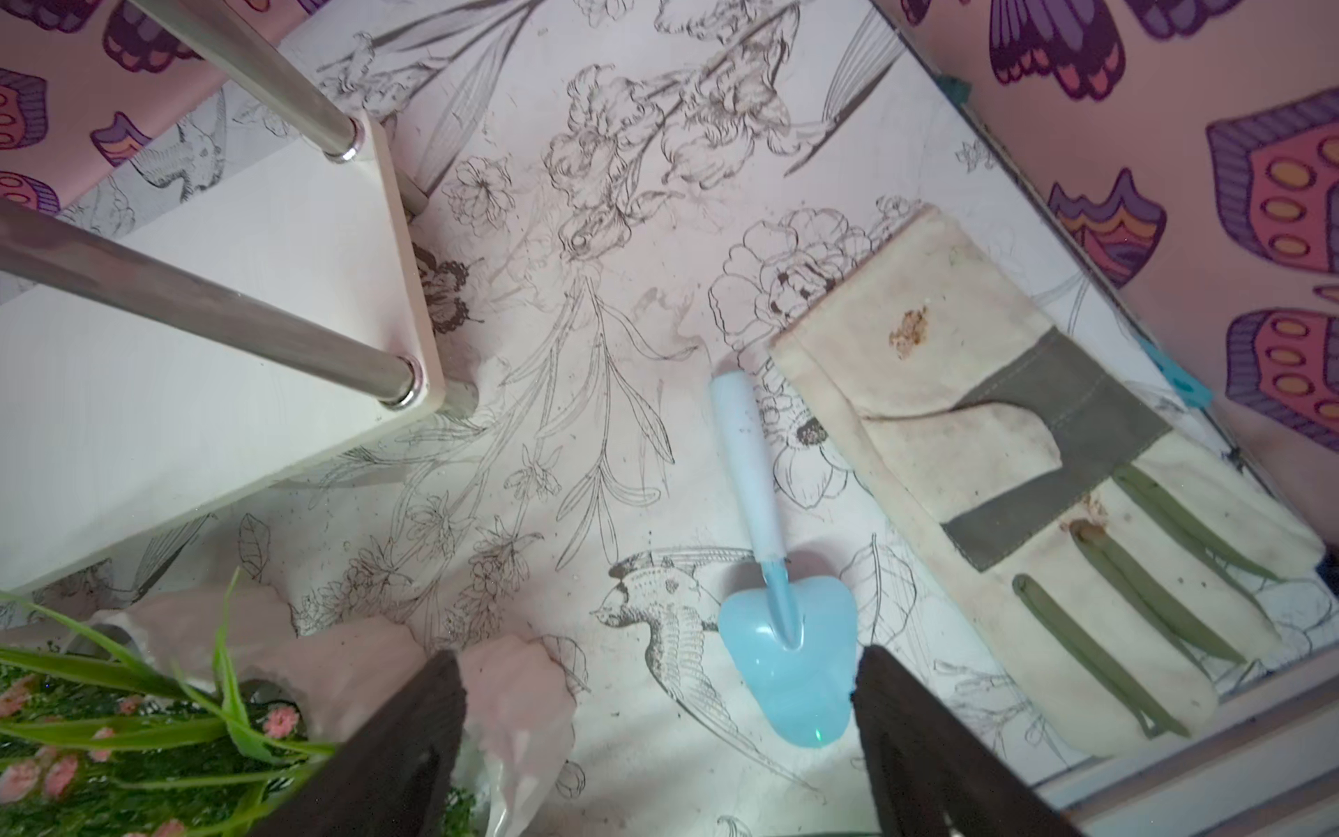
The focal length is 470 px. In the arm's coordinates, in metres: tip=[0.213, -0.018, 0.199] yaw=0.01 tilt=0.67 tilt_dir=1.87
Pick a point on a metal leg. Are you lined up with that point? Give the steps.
Metal leg: pixel (127, 280)
Where the gripper would land, going straight down: (731, 561)
Error right in the image: about -0.169 m
Error up in the image: about 0.094 m
Image right, in the arm's axes = (cos(yaw), sin(yaw)) = (cos(0.01), sin(0.01)) = (1.000, 0.010)
Image up, in the arm's axes = (-sin(yaw), cos(yaw)) = (-0.010, 1.000)
Move = error right * image right + error up * image up = -0.169 * (1.000, 0.010) + 0.094 * (-0.010, 1.000) = (-0.170, 0.092) m
Goal = tip + move = (0.213, -0.018) + (-0.170, 0.092) = (0.043, 0.074) m
Length of the move = sqrt((-0.170)^2 + 0.092^2) = 0.193 m
Lined up (within 0.02 m)? 0.193 >= 0.02, so no
